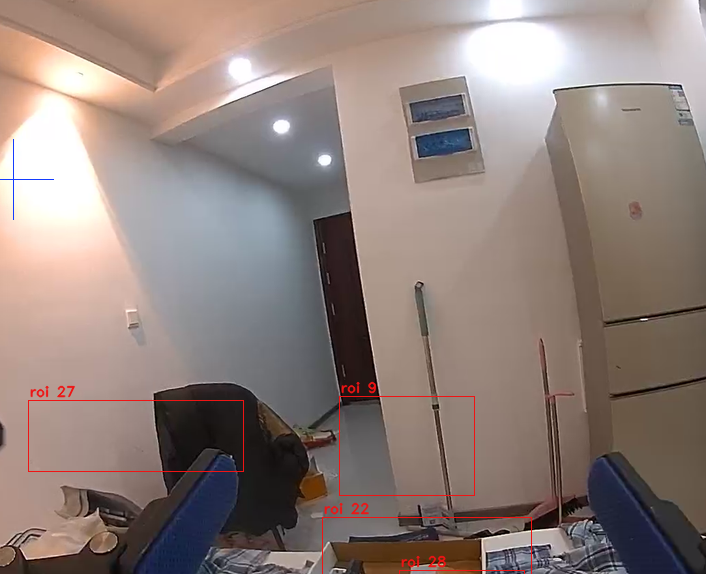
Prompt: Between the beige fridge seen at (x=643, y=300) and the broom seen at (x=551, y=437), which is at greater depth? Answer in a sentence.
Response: The broom is the more distant one.

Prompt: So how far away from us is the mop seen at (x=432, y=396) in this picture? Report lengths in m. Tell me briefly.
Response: About 1.79 m.

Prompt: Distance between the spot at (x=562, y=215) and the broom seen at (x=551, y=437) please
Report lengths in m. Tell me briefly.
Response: Roughly 0.94 m.

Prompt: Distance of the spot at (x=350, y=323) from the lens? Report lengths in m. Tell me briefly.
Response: Maybe 4.69 m.

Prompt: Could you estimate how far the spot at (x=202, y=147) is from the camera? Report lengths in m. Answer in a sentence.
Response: It's about 2.92 m away.

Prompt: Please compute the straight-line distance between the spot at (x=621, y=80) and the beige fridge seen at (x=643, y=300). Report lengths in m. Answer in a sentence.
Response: It comes to 1.20 m.

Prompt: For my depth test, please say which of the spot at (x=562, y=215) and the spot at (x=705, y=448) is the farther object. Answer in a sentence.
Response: The spot at (x=562, y=215) is deeper.

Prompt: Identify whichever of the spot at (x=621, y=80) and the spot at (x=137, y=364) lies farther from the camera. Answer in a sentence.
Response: The spot at (x=137, y=364) is further away.

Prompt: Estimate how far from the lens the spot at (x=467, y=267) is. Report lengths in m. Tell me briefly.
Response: 1.78 m.

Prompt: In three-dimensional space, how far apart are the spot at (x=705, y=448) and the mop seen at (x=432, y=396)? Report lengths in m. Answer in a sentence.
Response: That's roughly 1.19 m.

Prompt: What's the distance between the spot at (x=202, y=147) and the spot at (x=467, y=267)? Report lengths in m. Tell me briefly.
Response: About 2.22 m, straight-line.

